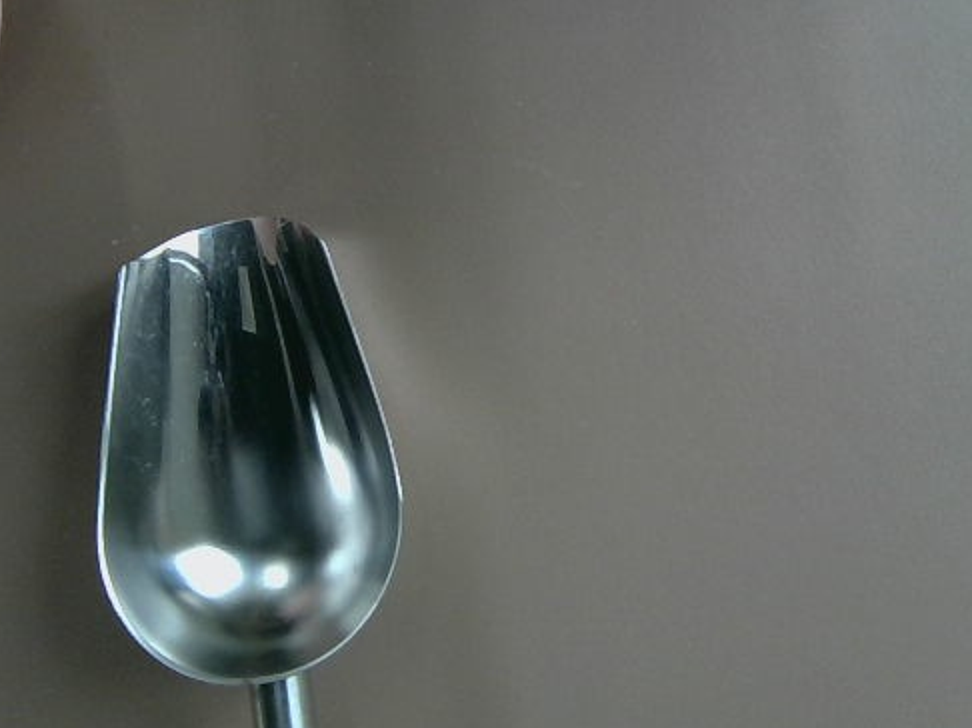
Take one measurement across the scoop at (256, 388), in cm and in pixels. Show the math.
Physical size ≈ 15.0 cm
Opposite edges: (238, 683), (267, 219)
Size in pixels = sqrt((267 - 238)^2 + (683 - 219)^2) = 465 px
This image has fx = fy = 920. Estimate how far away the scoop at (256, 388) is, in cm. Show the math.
Depth = focal length * physical size / size in pixels = 920 * 15.0 / 465 = 29.7 cm
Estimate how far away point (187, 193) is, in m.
0.327
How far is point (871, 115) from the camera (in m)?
0.322
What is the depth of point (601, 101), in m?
0.323
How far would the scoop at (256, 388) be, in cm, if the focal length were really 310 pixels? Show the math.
Depth = focal length * physical size / size in pixels = 310 * 15.0 / 465 = 10.0 cm
